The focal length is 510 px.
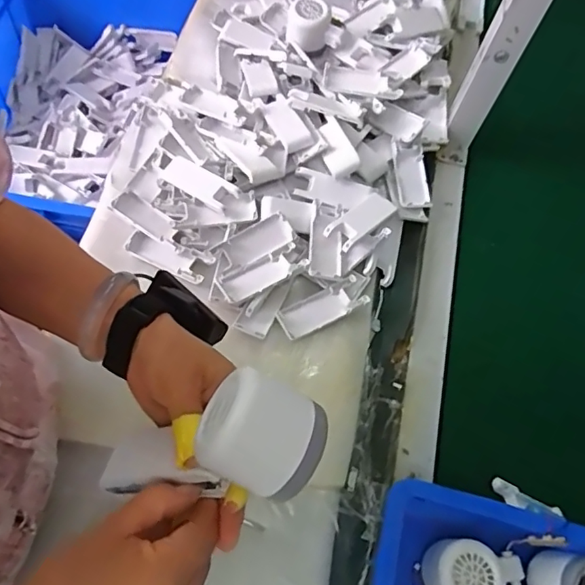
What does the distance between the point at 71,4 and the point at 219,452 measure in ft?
3.38

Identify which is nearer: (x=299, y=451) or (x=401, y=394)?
(x=299, y=451)

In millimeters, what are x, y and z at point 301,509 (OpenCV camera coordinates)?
(7, 209, 487)

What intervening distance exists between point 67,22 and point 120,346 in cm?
90.0

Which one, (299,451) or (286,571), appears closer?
(299,451)

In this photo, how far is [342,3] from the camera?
2.761 ft

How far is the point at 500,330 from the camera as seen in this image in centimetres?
79.7

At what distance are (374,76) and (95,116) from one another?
0.49 m

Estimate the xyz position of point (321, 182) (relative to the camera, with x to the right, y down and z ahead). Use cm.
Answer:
(3.5, -13.6, 64.1)

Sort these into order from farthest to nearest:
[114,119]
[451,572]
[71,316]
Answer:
[114,119]
[451,572]
[71,316]

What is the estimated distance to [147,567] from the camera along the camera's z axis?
23.8 cm

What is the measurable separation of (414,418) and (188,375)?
0.32m

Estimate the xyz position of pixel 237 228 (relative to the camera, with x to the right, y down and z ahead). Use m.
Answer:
(-0.067, -0.076, 0.610)

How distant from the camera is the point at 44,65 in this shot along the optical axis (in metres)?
0.98

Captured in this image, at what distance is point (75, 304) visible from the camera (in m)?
0.37

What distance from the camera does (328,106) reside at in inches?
26.16

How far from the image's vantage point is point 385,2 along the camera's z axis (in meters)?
0.75

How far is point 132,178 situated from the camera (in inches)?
25.18

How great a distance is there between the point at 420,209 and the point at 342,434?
0.30 m

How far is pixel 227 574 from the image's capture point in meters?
0.47

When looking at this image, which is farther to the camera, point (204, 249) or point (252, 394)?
point (204, 249)

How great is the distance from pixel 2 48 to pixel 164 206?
2.114 feet

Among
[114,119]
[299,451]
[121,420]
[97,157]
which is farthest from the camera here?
[114,119]
